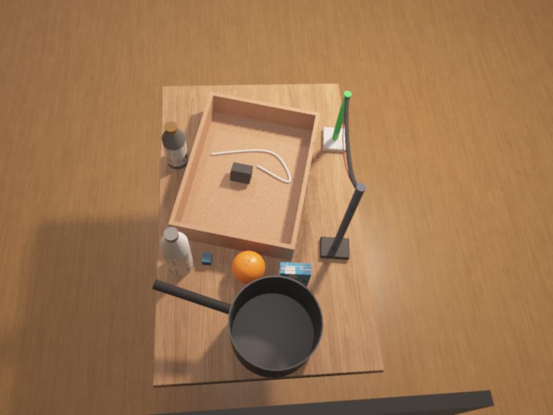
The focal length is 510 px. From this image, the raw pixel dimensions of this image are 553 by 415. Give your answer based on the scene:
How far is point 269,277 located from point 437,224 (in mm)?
1148

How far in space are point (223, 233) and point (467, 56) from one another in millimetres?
1821

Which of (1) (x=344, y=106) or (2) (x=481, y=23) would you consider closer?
(1) (x=344, y=106)

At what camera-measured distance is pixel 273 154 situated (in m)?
1.383

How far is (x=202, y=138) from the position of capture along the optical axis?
4.433 ft

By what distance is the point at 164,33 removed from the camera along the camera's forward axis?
2.410 m

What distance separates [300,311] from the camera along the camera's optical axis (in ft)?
3.928

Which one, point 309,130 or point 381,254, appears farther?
point 381,254

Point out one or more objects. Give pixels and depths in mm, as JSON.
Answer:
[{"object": "block", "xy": [241, 173], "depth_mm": 1306}, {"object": "bottle", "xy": [175, 146], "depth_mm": 1255}]

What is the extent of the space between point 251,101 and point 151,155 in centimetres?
86.4

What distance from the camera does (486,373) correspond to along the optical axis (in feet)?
5.908

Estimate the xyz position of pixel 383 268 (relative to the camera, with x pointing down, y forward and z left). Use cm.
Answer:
(23.3, 195.2, -40.6)

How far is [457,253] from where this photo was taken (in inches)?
78.71

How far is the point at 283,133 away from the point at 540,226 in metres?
1.271

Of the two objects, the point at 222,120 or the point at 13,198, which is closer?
the point at 222,120

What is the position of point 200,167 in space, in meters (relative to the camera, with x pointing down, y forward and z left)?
(-0.105, 1.354, 0.200)

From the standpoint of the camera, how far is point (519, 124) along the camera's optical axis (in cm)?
230.1

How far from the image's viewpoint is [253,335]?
1.166 metres
